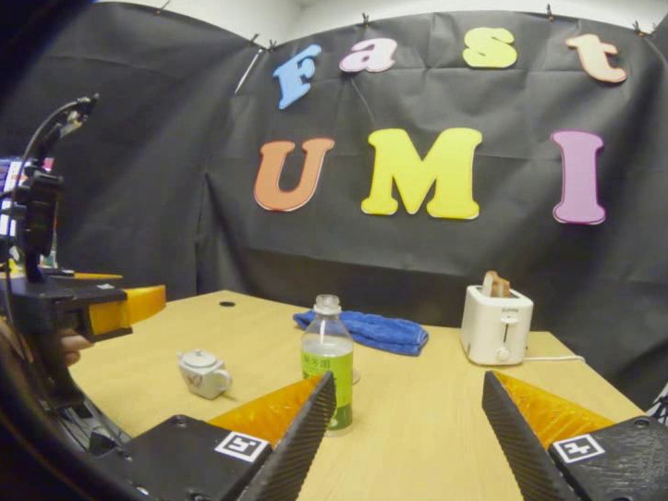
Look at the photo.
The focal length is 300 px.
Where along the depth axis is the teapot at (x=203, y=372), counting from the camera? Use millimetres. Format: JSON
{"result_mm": 369}
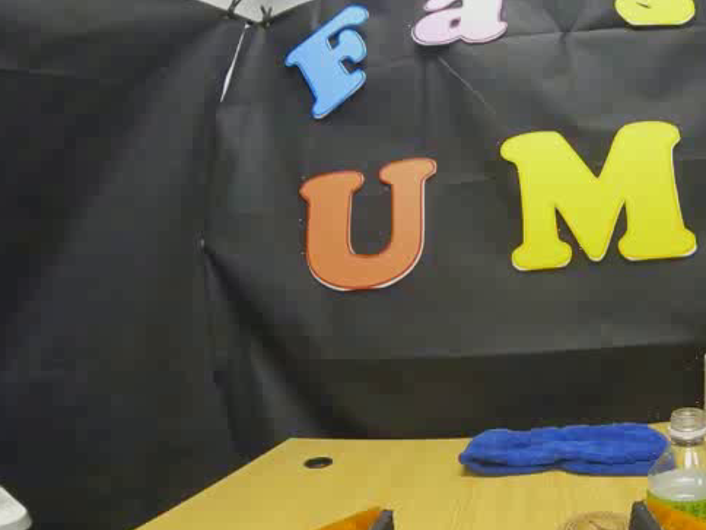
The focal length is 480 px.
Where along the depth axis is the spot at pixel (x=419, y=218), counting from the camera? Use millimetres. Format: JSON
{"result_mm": 908}
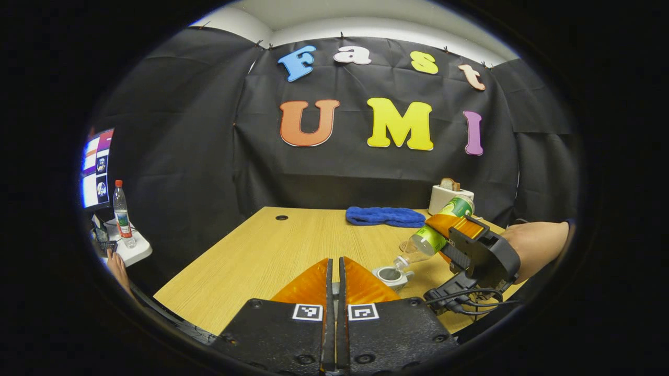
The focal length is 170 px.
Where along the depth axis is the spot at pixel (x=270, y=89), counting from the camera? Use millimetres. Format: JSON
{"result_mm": 738}
